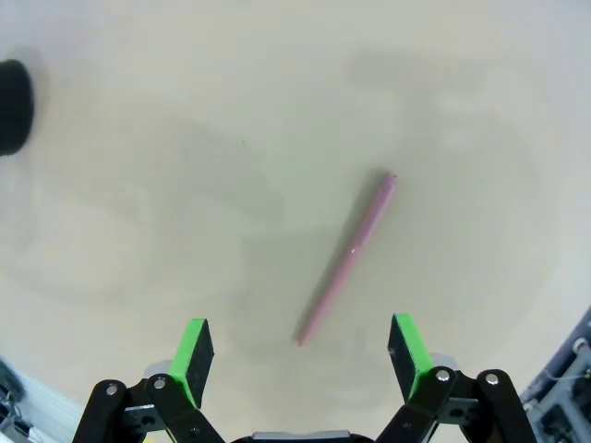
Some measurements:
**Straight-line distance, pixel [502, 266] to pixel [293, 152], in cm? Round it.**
17

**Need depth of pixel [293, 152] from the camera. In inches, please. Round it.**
8

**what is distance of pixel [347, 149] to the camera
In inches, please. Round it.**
8

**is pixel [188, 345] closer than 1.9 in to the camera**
no

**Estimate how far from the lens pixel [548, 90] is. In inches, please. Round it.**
6

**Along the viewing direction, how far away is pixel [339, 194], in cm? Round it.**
20

